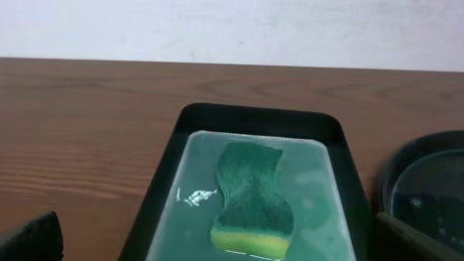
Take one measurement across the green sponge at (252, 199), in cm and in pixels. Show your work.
Physical span ~ 5.8 cm
Edges: (224, 197), (288, 203)
Span in the image = sqrt((288 - 224)**2 + (203 - 197)**2) = 64 px
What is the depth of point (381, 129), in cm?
44.0
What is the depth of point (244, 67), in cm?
60.1
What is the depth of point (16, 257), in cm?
7.6
